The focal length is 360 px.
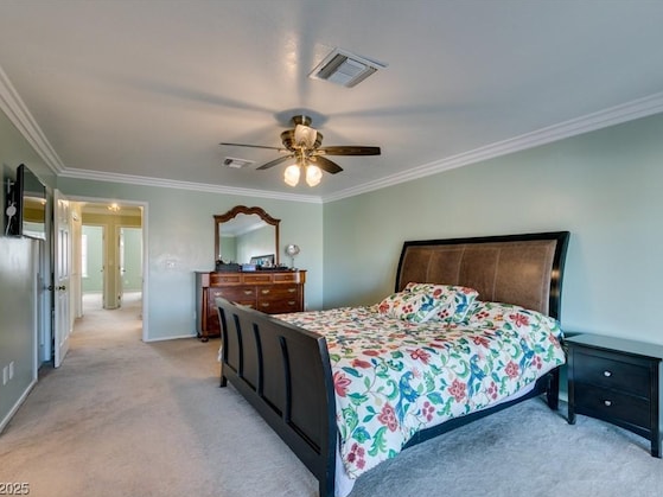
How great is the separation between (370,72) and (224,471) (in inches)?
103

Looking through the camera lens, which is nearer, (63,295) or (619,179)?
(619,179)

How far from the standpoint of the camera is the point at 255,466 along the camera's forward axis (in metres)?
2.21

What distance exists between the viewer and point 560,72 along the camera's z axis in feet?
7.55

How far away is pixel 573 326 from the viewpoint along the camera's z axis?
10.2 feet

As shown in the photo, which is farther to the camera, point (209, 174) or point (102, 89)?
point (209, 174)

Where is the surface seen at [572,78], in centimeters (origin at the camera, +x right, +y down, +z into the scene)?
(162, -114, 237)

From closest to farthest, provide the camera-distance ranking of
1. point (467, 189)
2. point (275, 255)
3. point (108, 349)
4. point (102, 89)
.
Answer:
point (102, 89), point (467, 189), point (108, 349), point (275, 255)

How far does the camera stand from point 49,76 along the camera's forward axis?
2.43 metres

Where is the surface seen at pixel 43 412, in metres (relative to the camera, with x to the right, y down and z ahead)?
(-2.36, 1.34, 3.00)

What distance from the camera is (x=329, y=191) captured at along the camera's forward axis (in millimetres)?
6310

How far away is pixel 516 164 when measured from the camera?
3.61m

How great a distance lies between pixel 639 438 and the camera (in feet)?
8.11

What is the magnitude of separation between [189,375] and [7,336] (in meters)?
1.58

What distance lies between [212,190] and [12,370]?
3.57 m

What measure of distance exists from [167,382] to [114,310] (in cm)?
628

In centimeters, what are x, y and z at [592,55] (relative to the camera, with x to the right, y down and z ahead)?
(156, -115, 210)

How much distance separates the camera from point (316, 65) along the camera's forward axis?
2.23m

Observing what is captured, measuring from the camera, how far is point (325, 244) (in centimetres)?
678

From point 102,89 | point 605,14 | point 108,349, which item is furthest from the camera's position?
point 108,349

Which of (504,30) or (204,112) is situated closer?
(504,30)

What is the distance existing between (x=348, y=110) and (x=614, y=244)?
2.44m

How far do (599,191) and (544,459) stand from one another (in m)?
2.18
